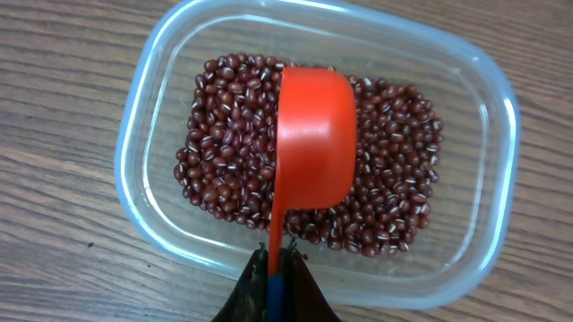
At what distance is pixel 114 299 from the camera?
0.577 ft

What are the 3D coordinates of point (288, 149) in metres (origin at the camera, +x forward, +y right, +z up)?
(0.101, 0.002, 0.003)

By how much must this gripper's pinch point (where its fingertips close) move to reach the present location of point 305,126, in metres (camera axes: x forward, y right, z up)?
(0.006, 0.008, 0.046)

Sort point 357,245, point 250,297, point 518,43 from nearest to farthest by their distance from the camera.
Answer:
1. point 250,297
2. point 357,245
3. point 518,43

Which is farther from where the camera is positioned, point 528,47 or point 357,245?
point 528,47

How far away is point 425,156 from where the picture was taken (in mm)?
153

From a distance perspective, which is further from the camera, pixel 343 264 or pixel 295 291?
pixel 343 264

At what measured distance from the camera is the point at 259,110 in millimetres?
147

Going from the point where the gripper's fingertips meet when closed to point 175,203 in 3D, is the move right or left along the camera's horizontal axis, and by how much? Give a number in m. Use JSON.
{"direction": "left", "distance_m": 0.068}

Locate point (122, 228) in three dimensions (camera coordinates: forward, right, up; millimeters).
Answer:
(179, -101, -43)

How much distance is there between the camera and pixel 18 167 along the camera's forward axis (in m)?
0.180

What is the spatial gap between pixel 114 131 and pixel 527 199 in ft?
0.897

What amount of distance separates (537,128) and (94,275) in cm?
30.3

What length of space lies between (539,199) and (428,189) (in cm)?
10.4

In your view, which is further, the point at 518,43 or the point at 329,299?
the point at 518,43

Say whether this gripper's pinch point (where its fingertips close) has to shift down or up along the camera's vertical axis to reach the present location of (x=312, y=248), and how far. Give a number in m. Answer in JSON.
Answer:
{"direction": "down", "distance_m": 0.020}

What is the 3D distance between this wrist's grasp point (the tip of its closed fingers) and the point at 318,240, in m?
0.059

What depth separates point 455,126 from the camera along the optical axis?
192 mm

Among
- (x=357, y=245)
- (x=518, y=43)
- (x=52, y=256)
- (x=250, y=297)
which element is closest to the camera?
(x=250, y=297)

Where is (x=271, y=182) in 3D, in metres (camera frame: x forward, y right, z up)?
(0.148, -0.006, -0.011)

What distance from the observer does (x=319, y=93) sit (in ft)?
0.345

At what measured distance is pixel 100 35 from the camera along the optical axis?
18.9 centimetres

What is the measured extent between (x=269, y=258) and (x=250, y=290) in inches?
0.70

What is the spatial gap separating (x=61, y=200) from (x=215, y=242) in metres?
0.099

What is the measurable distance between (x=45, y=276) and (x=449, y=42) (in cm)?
30.1

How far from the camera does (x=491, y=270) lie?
0.187m

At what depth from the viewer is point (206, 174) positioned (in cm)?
14.7
